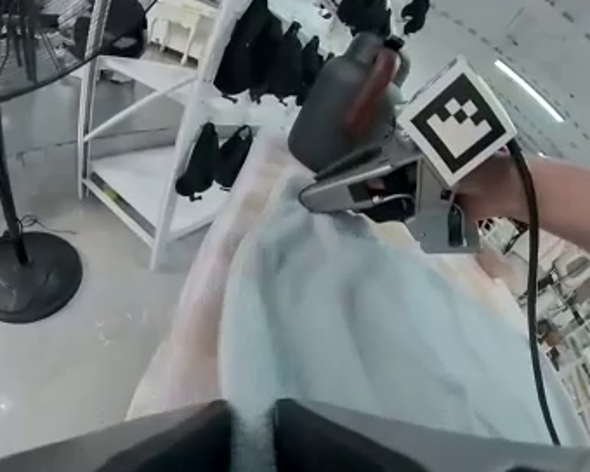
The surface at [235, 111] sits 80.9cm from the camera.
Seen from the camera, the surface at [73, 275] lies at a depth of 73.1cm.
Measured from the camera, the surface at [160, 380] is 10.7cm away.
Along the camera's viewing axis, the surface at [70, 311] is 65.3cm out.
